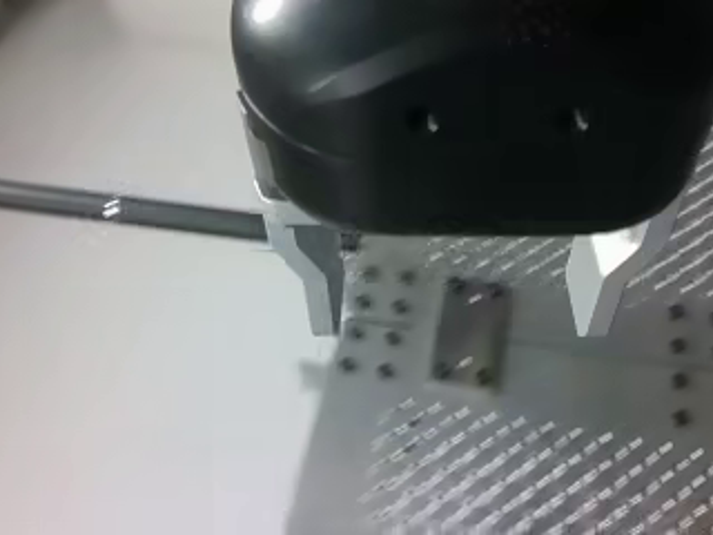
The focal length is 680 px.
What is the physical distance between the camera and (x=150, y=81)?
779 millimetres

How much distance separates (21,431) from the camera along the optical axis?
524 millimetres

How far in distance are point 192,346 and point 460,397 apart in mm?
221

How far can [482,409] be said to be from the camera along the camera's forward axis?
0.478 m

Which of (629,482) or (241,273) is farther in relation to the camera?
(241,273)

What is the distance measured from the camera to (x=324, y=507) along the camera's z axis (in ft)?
1.480

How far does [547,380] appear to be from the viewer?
1.593 ft

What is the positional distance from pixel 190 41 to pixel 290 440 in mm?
526

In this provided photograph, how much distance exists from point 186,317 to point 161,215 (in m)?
0.137

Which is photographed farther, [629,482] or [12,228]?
[12,228]

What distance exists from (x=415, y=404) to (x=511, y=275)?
13.8 centimetres

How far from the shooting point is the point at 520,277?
542 mm

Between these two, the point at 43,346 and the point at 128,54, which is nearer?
the point at 43,346

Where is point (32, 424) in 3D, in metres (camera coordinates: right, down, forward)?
(-0.242, 0.118, 0.527)

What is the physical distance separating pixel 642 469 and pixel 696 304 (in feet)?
0.480

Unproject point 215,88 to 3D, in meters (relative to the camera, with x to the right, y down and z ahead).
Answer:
(-0.153, -0.195, 0.762)

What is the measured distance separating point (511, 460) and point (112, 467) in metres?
0.283

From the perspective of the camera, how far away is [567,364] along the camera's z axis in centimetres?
49.1

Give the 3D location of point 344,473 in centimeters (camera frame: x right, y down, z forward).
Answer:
(-0.8, 14.1, 46.3)

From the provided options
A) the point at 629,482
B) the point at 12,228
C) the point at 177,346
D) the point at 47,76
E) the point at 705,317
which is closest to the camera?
the point at 629,482

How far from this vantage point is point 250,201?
2.161ft

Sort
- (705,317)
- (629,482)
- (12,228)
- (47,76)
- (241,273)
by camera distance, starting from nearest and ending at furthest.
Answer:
1. (629,482)
2. (705,317)
3. (241,273)
4. (12,228)
5. (47,76)

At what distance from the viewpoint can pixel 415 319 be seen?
0.529 m
